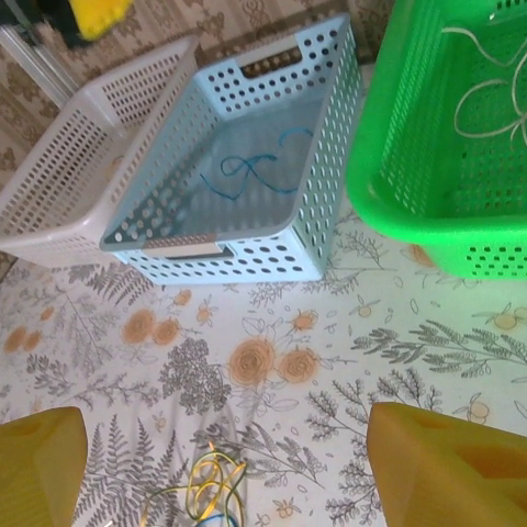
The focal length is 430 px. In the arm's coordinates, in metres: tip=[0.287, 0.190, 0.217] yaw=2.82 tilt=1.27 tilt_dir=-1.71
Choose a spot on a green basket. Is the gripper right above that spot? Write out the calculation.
Green basket: pixel (485, 208)
Spot straight below the gripper: below the picture
Offset right in the picture ≈ 0.116 m
Offset up in the picture ≈ 0.208 m
Picture right, in the arm's axes = (cos(yaw), sin(yaw)) = (cos(2.82), sin(2.82)) = (-0.949, 0.316)
Picture up, in the arm's axes = (-sin(yaw), cos(yaw)) = (-0.316, -0.949)
Move = offset right × picture right + offset up × picture up = 0.116 × (-0.949, 0.316) + 0.208 × (-0.316, -0.949) = (-0.176, -0.161) m
Target = tip + move = (0.287, 0.190) + (-0.176, -0.161) = (0.111, 0.029) m
Length of the move = √((-0.176)² + (-0.161)²) = 0.239 m
Lined up (within 0.02 m)? 0.239 ≥ 0.02, so no
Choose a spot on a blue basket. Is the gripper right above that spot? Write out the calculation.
Blue basket: pixel (232, 200)
Spot straight below the gripper: below the picture
Offset right in the picture ≈ -0.092 m
Offset up in the picture ≈ 0.350 m
Picture right, in the arm's axes = (cos(yaw), sin(yaw)) = (cos(2.82), sin(2.82)) = (-0.949, 0.316)
Picture up, in the arm's axes = (-sin(yaw), cos(yaw)) = (-0.316, -0.949)
Move = offset right × picture right + offset up × picture up = -0.092 × (-0.949, 0.316) + 0.350 × (-0.316, -0.949) = (-0.023, -0.361) m
Target = tip + move = (0.287, 0.190) + (-0.023, -0.361) = (0.264, -0.171) m
Length of the move = √((-0.023)² + (-0.361)²) = 0.362 m
Lined up (within 0.02 m)? 0.362 ≥ 0.02, so no
